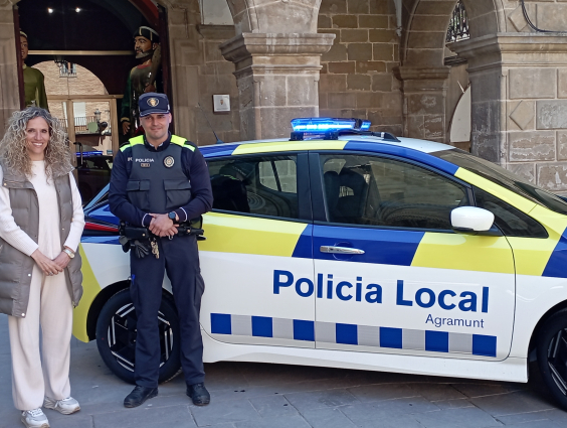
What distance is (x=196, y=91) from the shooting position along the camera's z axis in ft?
36.3

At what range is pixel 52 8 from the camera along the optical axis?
1411 cm

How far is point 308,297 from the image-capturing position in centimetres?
443

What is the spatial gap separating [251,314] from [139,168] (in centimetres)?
109

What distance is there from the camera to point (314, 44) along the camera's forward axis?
823cm

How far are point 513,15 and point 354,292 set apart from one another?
221 inches

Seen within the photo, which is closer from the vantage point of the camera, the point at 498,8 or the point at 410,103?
the point at 498,8

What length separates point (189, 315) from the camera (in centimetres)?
446

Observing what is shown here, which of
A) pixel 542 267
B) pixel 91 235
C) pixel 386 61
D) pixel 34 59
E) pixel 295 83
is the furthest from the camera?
pixel 34 59

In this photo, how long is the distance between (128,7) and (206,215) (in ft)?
32.1

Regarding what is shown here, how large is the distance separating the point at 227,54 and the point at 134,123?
4288 millimetres

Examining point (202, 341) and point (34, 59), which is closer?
point (202, 341)

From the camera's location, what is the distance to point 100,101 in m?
39.6

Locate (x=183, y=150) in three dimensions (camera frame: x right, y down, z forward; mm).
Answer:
(-578, -367, 4442)

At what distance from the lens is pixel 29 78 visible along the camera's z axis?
11.8m

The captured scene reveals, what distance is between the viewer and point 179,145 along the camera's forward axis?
4447 millimetres

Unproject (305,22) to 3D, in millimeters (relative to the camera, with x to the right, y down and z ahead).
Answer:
(237, -2072, 8272)

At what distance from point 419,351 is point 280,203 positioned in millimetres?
1198

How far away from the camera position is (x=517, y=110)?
875 centimetres

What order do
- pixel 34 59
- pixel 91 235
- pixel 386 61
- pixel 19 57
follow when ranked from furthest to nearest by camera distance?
pixel 34 59, pixel 386 61, pixel 19 57, pixel 91 235

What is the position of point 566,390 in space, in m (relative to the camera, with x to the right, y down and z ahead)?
(1.54, 0.96, 4.08)

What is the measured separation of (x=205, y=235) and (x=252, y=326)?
624 mm

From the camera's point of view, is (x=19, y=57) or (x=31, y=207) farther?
(x=19, y=57)
